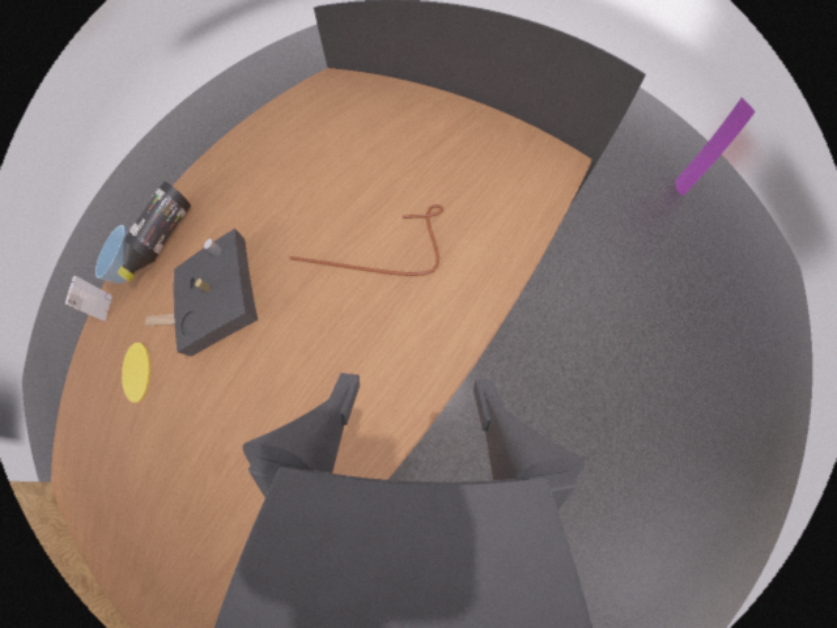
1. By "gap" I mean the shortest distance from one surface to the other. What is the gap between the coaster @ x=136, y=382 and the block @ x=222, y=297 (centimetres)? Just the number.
9
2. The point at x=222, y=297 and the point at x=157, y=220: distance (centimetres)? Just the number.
21
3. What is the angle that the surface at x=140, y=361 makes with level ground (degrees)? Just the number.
1
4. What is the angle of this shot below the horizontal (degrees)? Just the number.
72
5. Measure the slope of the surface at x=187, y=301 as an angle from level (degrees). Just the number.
0
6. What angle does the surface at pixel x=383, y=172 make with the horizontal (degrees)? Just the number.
0
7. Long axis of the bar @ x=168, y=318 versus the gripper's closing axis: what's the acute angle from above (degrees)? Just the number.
4
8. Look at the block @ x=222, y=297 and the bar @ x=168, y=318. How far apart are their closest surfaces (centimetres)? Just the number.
1
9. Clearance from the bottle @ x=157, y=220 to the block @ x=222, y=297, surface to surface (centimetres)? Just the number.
9
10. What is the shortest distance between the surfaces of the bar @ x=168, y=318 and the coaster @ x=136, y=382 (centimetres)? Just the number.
3
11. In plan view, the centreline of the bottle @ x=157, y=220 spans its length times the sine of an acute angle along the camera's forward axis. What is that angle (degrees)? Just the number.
64
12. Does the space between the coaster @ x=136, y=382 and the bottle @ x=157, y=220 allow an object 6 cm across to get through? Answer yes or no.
Yes.
